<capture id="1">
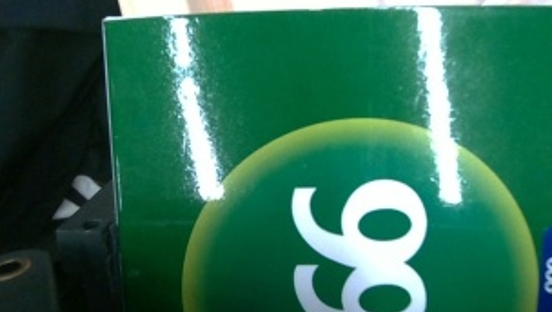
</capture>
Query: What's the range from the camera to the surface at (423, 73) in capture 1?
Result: About 0.061 m.
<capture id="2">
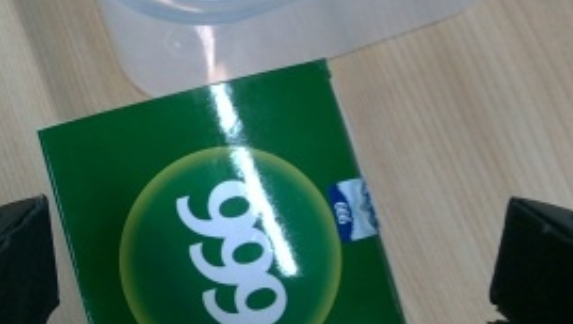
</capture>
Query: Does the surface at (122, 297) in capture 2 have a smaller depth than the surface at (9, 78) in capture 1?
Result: Yes.
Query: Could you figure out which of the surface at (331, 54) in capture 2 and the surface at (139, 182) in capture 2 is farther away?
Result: The surface at (331, 54) in capture 2.
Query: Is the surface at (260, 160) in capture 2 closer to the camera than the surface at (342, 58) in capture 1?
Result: No.
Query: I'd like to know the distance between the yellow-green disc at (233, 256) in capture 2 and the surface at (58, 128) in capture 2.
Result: About 0.053 m.
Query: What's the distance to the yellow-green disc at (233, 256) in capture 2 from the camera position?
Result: About 0.112 m.
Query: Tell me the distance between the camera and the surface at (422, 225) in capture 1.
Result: About 0.065 m.
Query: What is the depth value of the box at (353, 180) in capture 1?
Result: About 0.064 m.
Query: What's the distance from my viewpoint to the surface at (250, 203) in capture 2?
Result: About 0.114 m.
